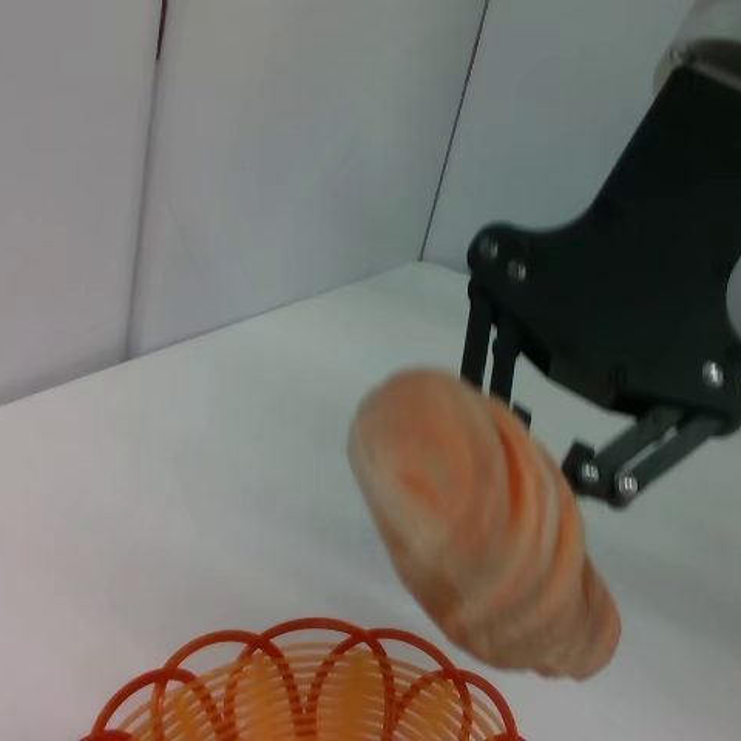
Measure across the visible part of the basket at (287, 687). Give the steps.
Real size: about 11.0 cm
Opposite edges: (135, 680), (483, 680)
Apparent size = 483 - 135 = 348 px
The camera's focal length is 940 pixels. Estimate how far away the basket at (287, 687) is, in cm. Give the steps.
Distance = focal length * real size / apparent size = 940 * 11.0 / 348 = 29.7 cm
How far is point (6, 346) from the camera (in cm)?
47.4
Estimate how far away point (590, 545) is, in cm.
49.5
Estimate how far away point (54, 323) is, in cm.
49.7
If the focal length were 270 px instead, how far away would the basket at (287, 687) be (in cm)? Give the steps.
Distance = focal length * real size / apparent size = 270 * 11.0 / 348 = 8.5 cm
